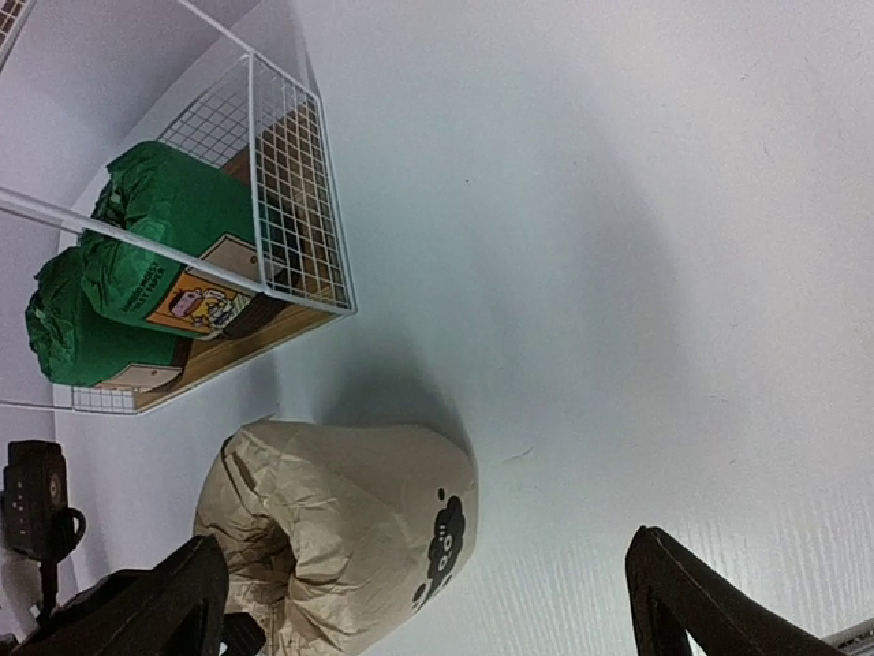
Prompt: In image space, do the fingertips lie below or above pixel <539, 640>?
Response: Above

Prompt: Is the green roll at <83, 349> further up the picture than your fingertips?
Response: Yes

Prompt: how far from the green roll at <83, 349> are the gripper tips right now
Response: Approx. 31.2 cm

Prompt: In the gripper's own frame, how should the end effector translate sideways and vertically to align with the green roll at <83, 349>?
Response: Left: 24.6 cm / down: 4.9 cm

